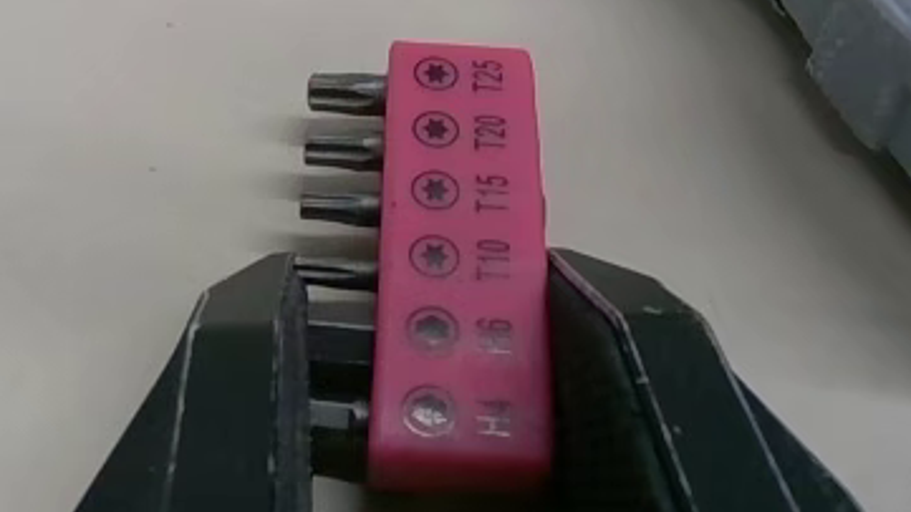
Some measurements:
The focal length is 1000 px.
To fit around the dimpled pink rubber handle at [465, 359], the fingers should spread 0.016 meters.
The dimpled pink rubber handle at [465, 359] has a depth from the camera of 0.087 meters.
